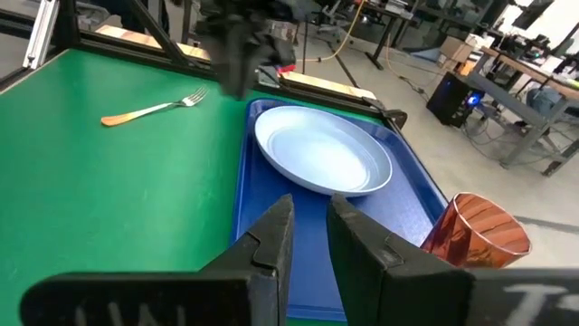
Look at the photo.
(1) The spot at x=130, y=70 or the spot at x=358, y=71, which one's closer?
Solution: the spot at x=130, y=70
(2) Can you tell how far the spot at x=365, y=16 is from the camera in cm? Round it.
Solution: 446 cm
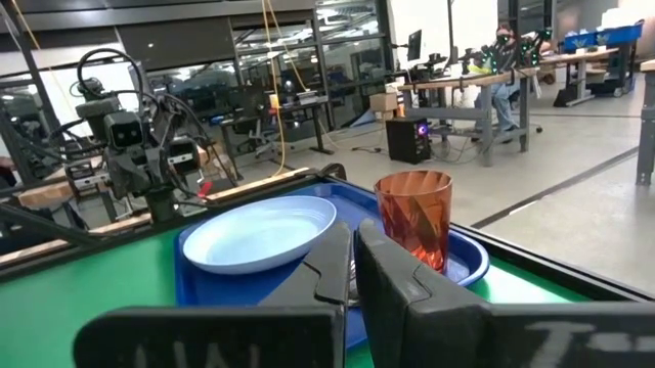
(3) The spot at x=197, y=94 or the spot at x=86, y=117, which one's closer?
Solution: the spot at x=86, y=117
(4) Can you tell how far the spot at x=443, y=53 is from the camera in cm? Round it.
Solution: 407 cm
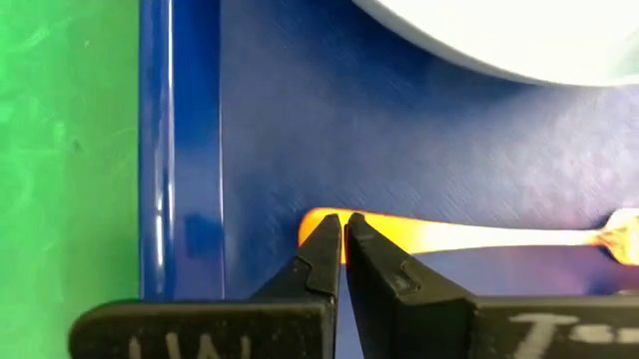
(5) The spot at x=89, y=265 or the spot at x=477, y=164, which one's closer?
Solution: the spot at x=89, y=265
(6) Can you tell how far the spot at x=351, y=249 is from the camera in cm? Round it.
Solution: 9 cm
